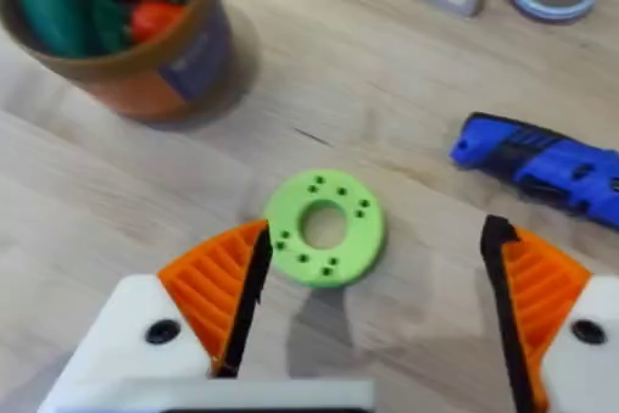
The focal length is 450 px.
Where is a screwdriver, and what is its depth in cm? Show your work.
Position in the image: (581, 177)
Edge pixels: (591, 218), (617, 152)
Apparent size = sqrt((617 - 591)**2 + (218 - 152)**2) = 71 px
True size ~ 5.1 cm
Distance from the camera = focal length * true size / apparent size = 450 * 5.1 / 71 = 32.3 cm
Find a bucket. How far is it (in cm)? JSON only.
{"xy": [161, 81], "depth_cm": 30.7}
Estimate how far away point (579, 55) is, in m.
0.38
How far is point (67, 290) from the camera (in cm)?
33.5
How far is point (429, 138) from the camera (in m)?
0.36
